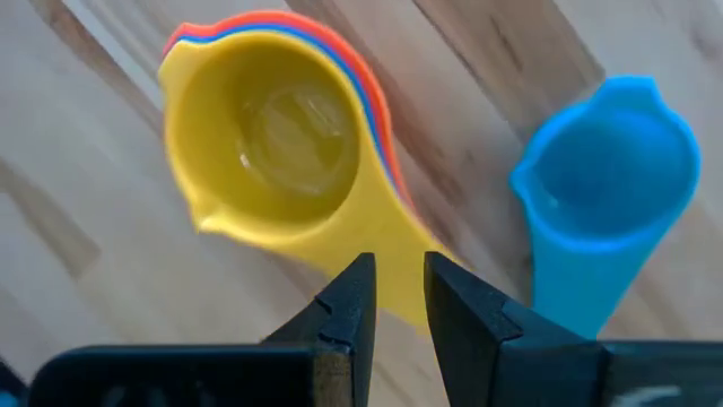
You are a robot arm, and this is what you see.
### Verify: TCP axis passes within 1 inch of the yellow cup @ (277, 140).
No

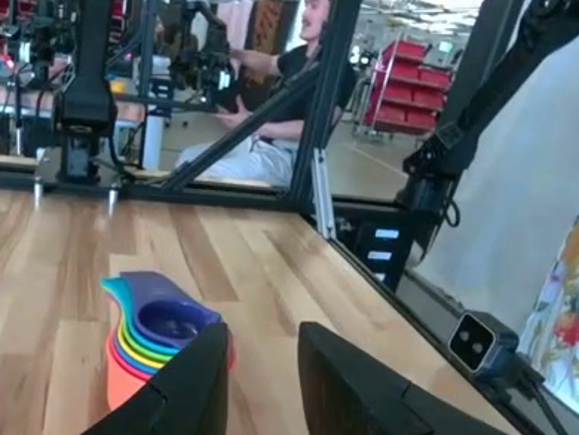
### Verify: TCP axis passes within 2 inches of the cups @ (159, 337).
No

